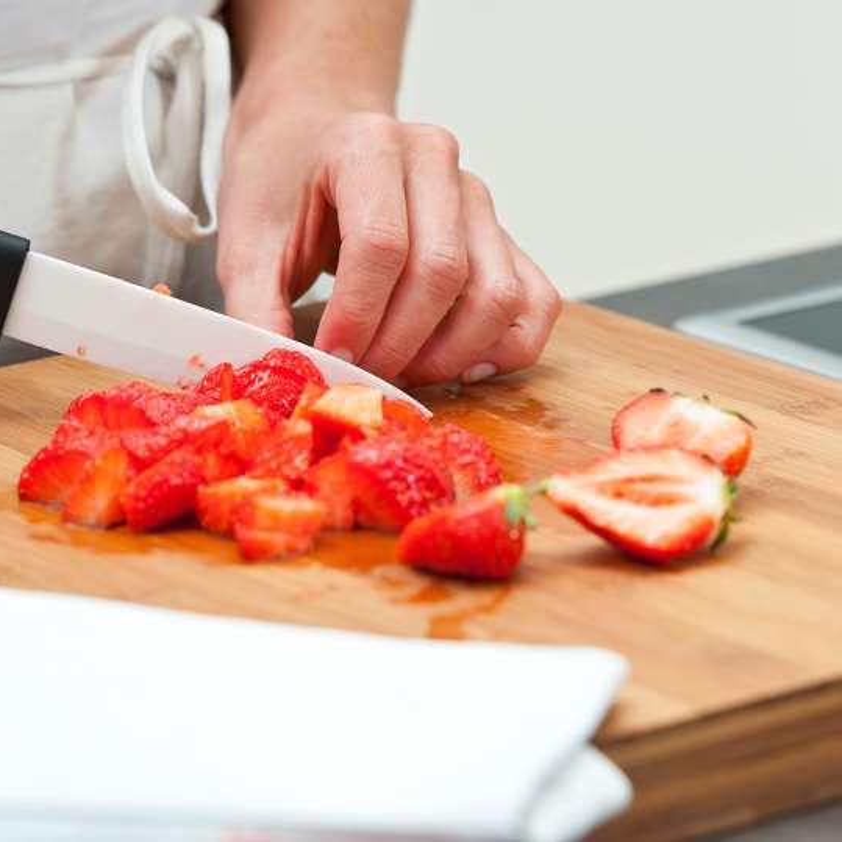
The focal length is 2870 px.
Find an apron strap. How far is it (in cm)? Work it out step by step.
Location: (183, 119)
Opposite edges: (174, 238), (185, 19)
Size in the image = √((185 - 174)² + (238 - 19)²) = 219 px
Physical size ≈ 8.3 cm
Distance = focal length · physical size / size in the image = 2870 · 8.3 / 219 = 108.8 cm
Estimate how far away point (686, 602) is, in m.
0.816
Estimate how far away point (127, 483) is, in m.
0.868
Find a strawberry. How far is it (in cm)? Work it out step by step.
Location: (649, 502)
Opposite edges: (545, 491), (728, 510)
Size in the image = √((728 - 545)² + (510 - 491)²) = 184 px
Physical size ≈ 5.4 cm
Distance = focal length · physical size / size in the image = 2870 · 5.4 / 184 = 84.2 cm
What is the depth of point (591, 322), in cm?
108.4
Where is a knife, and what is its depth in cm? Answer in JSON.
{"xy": [89, 311], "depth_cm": 95.4}
